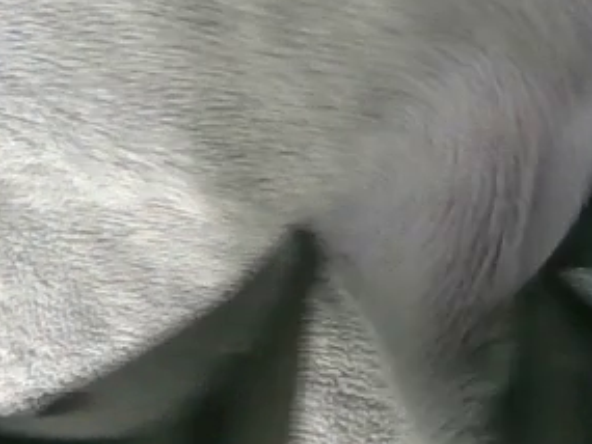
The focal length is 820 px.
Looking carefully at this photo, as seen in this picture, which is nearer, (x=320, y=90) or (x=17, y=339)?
(x=320, y=90)

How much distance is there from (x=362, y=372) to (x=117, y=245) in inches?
2.05

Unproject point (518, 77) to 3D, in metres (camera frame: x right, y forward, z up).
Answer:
(0.034, 0.122, 0.022)

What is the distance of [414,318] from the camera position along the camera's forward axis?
0.14 metres

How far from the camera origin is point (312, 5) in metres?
0.13

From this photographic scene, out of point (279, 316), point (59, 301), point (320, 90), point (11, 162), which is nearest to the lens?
point (279, 316)

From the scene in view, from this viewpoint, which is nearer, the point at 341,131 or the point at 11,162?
the point at 341,131

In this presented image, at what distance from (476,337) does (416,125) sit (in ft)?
0.14

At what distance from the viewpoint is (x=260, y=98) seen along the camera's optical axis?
13.5 cm

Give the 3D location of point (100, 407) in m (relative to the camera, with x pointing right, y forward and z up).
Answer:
(-0.017, 0.077, -0.016)

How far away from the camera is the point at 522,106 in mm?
123

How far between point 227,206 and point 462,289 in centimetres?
4.3

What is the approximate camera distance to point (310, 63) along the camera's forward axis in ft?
0.43

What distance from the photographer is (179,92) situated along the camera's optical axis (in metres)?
0.14

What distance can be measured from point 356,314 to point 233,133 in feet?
0.13

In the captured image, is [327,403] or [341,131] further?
[327,403]

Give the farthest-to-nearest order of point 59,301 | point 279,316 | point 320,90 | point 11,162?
1. point 59,301
2. point 11,162
3. point 320,90
4. point 279,316

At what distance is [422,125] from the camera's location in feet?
0.42

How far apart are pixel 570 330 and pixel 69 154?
0.09 meters

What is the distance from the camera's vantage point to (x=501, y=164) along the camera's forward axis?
12.7cm

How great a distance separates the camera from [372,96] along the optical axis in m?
0.13

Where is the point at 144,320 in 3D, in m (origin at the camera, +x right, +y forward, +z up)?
(-0.030, 0.174, -0.020)

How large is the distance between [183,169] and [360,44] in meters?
0.04
